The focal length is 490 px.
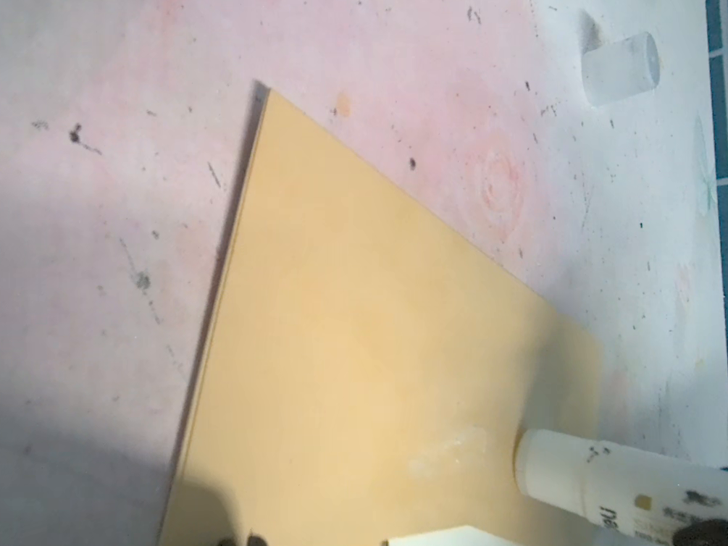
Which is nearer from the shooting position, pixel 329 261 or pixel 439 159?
pixel 329 261

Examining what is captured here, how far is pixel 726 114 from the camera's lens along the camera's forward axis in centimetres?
61.1

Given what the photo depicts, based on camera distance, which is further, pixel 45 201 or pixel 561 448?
pixel 561 448

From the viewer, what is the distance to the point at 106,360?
0.251 ft

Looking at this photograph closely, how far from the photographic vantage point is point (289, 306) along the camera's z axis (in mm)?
111

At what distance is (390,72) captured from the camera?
0.492 ft

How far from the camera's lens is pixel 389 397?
0.14 metres

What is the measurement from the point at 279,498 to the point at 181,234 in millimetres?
58

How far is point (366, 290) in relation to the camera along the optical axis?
0.435 feet

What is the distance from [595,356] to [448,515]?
0.461 ft

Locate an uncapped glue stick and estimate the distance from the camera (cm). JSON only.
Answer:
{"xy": [568, 481], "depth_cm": 18.3}

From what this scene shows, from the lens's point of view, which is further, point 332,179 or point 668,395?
point 668,395

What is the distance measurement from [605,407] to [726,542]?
0.417 ft

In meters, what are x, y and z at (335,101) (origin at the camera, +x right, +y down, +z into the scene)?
(-0.009, -0.041, 0.129)

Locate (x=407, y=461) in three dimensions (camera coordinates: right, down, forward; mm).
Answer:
(10, 49, 142)

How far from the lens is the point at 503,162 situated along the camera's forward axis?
205mm

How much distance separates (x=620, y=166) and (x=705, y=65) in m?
0.28

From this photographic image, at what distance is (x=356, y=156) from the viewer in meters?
0.13
